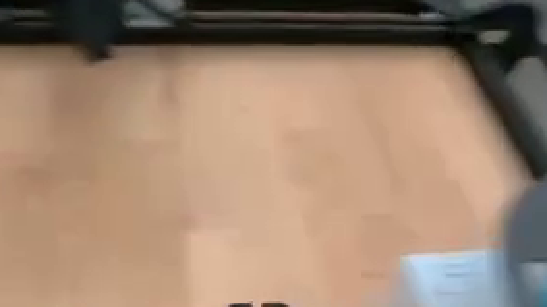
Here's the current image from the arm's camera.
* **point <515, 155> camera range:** 0.581 metres
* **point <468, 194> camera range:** 0.537 metres
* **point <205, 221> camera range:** 0.460 metres
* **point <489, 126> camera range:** 0.601 metres
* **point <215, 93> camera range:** 0.558 metres
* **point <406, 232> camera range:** 0.493 metres
